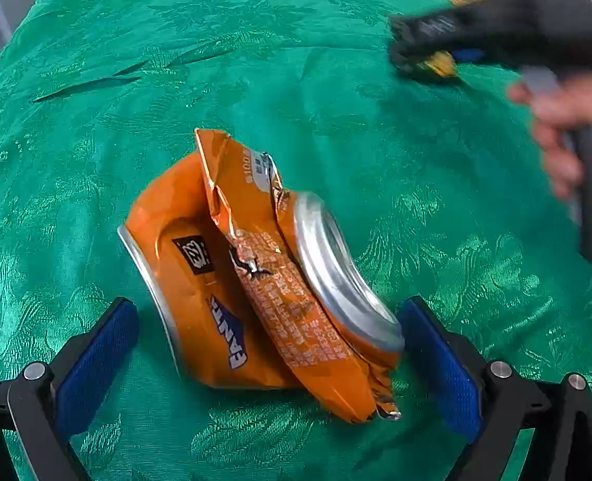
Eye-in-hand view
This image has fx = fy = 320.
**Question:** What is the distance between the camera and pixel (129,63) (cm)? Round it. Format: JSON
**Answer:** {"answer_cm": 20}

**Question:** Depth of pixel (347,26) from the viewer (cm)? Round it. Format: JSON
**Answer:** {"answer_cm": 25}

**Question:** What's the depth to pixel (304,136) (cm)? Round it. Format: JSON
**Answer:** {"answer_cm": 16}

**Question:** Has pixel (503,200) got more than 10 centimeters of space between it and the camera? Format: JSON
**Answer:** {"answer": true}

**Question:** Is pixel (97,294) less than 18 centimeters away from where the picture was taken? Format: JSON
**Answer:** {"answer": true}

